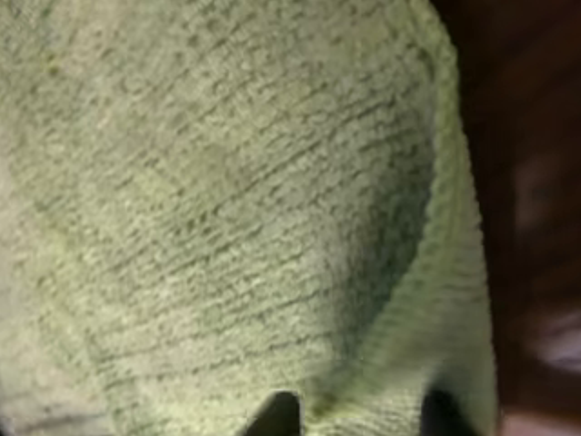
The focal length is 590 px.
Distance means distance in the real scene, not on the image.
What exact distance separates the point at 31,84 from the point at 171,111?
4.7 cm

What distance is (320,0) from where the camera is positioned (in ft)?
0.266

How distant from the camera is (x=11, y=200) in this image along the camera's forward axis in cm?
17.2

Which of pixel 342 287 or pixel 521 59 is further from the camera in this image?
pixel 342 287

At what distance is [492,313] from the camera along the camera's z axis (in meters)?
0.087

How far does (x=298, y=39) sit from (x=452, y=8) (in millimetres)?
23

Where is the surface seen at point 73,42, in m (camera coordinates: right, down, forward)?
(-0.043, -0.035, 0.122)

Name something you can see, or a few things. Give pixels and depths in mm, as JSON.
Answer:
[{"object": "green cloth", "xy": [182, 168], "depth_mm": 116}]

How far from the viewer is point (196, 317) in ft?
0.435

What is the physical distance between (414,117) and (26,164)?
0.372 feet

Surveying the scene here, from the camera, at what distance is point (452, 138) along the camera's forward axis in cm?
7.6

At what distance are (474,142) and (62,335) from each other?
0.493 feet

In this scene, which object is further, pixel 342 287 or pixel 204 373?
pixel 204 373

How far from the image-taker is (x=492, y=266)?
0.085 m

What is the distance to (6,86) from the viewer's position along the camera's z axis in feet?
0.483

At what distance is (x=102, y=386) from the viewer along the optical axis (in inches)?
7.15

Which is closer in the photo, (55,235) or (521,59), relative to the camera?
(521,59)

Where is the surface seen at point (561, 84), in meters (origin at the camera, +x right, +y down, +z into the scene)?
(0.033, -0.016, 0.068)
